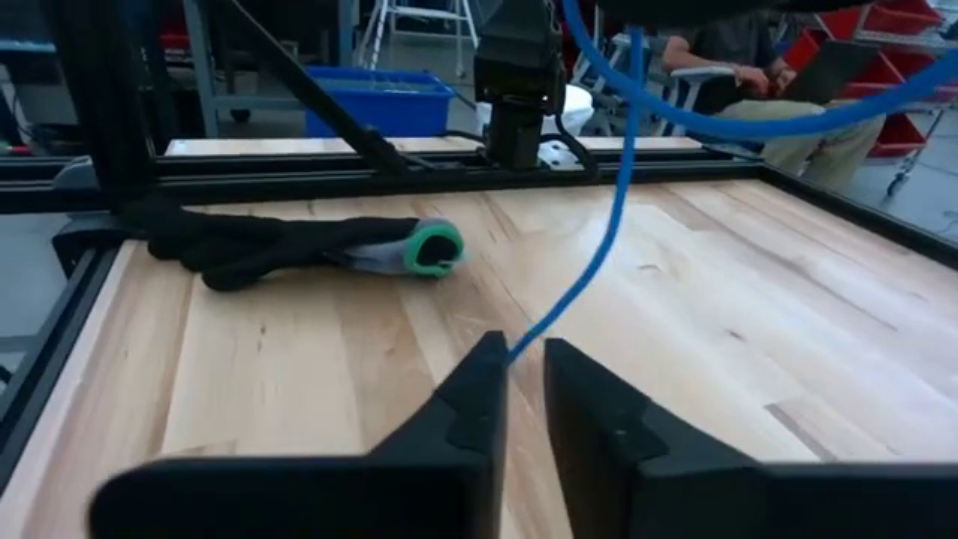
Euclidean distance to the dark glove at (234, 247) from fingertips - 288 mm.
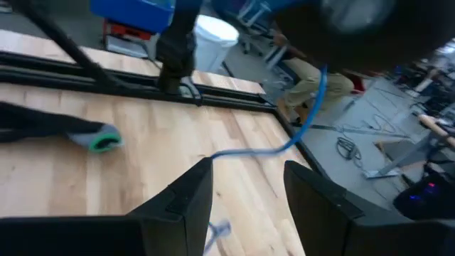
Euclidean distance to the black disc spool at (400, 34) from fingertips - 78 mm.
